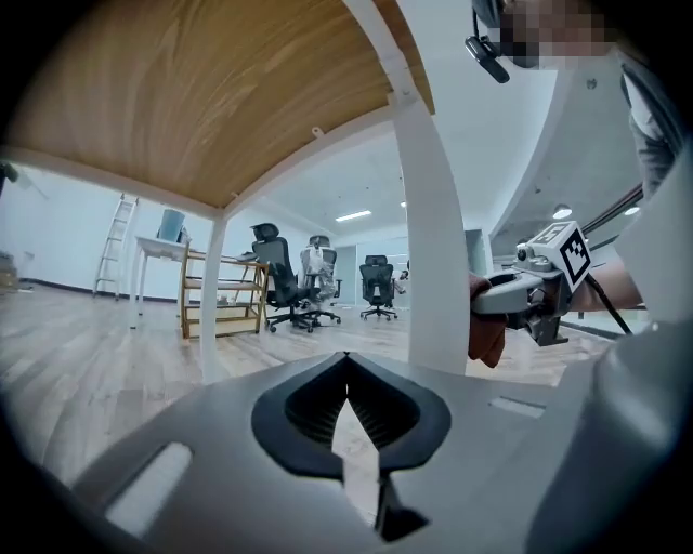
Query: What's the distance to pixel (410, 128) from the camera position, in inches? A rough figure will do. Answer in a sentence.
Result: The camera is 6 in from pixel (410, 128).
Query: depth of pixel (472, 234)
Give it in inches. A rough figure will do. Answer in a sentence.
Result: I'd estimate 162 in.
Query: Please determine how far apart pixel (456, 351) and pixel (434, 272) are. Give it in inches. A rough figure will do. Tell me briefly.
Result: Around 3 in.
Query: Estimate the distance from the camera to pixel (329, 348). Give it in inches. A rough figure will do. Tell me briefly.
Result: Close to 44 in.
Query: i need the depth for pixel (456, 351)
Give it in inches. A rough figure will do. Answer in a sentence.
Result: The depth is 5 in.
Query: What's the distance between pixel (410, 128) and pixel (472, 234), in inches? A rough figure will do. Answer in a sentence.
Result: They're about 220 in apart.
